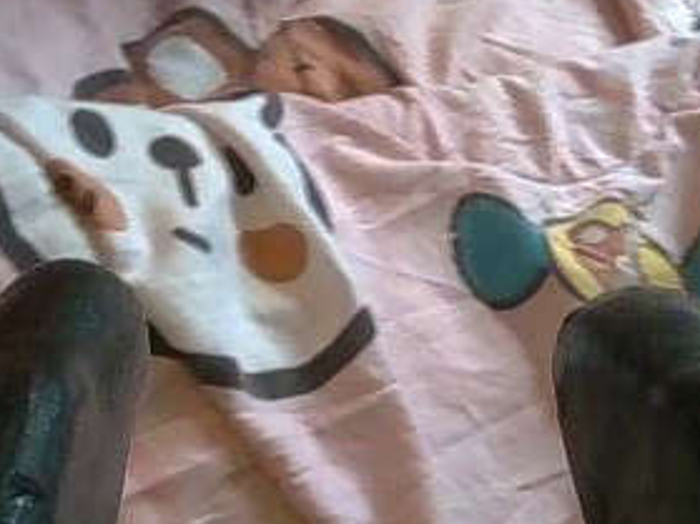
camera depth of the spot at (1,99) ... 329 mm
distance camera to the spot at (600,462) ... 95 mm
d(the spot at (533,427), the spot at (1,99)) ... 227 mm
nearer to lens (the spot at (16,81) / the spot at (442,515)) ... the spot at (442,515)
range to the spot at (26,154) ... 316 mm
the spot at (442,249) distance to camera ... 417 mm
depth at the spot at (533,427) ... 385 mm
